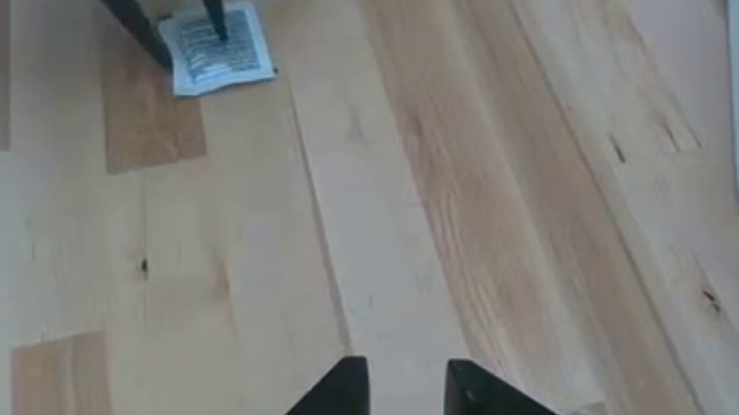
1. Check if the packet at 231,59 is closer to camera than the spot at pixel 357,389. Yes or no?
No
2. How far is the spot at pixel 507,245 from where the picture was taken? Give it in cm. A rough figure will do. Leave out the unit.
28
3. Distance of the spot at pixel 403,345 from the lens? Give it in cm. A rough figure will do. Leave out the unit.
25
